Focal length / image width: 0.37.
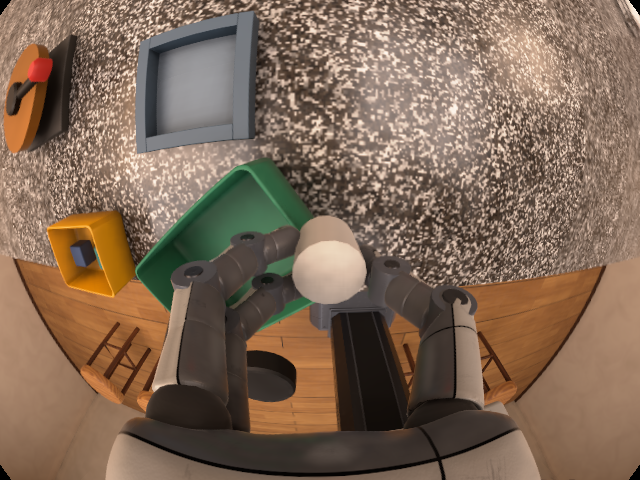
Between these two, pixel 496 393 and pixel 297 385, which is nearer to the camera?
pixel 496 393

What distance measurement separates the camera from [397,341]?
5.275ft

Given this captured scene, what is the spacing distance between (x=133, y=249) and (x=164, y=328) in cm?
179.5

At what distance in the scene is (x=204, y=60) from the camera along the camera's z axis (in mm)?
168

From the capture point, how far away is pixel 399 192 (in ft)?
0.765

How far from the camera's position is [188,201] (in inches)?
9.10

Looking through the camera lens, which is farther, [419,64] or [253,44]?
[419,64]

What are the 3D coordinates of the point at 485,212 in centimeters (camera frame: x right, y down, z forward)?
(20.7, -3.4, 24.3)

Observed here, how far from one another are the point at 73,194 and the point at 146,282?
9.43 inches

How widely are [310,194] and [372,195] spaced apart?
0.208 ft

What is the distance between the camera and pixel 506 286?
1455mm

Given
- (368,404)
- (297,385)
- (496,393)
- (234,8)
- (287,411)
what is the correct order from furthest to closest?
(287,411) > (297,385) > (496,393) > (368,404) > (234,8)

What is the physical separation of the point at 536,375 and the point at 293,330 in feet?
14.687

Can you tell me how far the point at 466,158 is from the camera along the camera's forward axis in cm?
21.7

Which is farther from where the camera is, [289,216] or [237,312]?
[289,216]

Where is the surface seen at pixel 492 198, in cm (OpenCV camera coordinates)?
(21.4, -5.2, 23.5)

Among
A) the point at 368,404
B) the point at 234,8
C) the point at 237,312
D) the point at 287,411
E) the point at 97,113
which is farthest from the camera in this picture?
the point at 287,411

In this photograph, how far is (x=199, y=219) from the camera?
9.32 inches

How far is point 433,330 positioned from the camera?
0.221ft

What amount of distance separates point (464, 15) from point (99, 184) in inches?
19.86

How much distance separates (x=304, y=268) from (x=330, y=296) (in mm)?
17

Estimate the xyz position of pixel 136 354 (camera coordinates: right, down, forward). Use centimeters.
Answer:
(-193.3, 120.6, 174.3)

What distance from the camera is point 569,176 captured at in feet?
0.712
